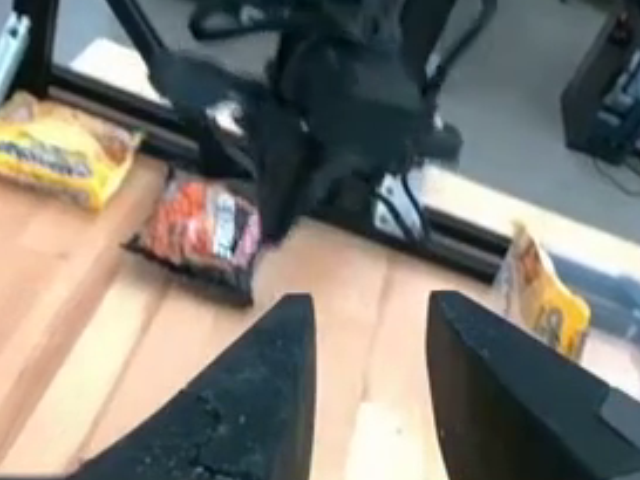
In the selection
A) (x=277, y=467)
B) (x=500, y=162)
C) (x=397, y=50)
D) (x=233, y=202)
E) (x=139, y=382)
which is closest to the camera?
(x=277, y=467)

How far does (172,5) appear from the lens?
2.809m

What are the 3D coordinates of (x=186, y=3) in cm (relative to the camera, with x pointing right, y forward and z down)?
(-52.0, 286.9, -92.1)

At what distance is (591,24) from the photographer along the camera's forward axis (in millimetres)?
4196

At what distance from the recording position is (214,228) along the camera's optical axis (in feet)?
2.295

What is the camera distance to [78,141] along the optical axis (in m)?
0.725

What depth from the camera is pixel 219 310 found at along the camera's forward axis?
2.209 ft

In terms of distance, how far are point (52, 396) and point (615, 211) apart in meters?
2.521

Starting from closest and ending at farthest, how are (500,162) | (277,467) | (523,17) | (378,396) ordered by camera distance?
(277,467) < (378,396) < (500,162) < (523,17)

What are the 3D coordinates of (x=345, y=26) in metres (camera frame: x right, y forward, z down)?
(0.013, 0.373, -0.107)

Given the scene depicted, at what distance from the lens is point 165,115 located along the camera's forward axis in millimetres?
812

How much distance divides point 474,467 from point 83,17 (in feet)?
8.904

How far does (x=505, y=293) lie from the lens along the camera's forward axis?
2.436ft

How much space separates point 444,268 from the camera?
815 mm

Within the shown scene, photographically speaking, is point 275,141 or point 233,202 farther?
point 233,202

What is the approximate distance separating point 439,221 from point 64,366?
435 millimetres

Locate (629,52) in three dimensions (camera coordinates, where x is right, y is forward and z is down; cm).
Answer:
(114.4, 279.0, -69.6)

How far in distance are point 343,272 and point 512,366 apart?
68.2cm

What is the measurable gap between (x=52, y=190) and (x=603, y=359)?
1.871ft

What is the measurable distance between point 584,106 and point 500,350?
315.4cm

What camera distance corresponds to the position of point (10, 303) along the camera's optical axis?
604mm

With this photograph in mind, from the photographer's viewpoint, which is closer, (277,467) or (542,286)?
(277,467)

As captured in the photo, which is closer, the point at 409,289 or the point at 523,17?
the point at 409,289
